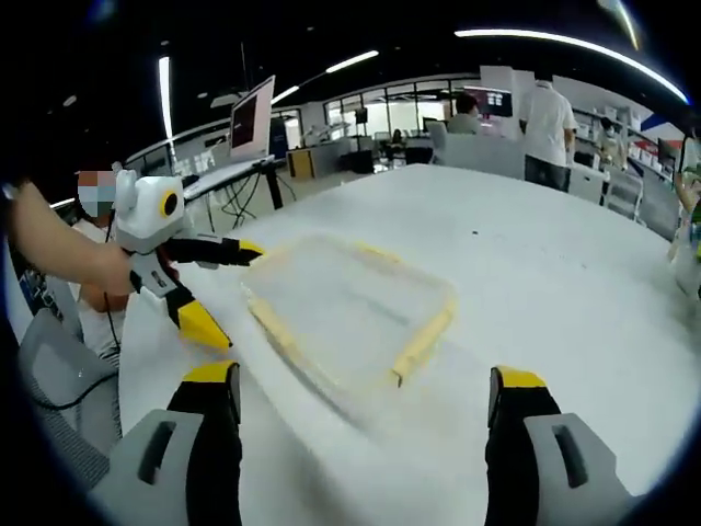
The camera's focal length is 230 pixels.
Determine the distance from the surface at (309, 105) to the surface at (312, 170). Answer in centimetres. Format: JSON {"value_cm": 227.8}
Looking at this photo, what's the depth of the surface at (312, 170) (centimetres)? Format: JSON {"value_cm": 434.4}
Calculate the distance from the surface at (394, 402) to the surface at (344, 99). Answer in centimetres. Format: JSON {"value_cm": 623.7}
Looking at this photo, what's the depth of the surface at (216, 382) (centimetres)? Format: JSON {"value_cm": 7.7}
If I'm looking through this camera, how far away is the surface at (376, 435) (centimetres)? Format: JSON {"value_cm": 13.6}
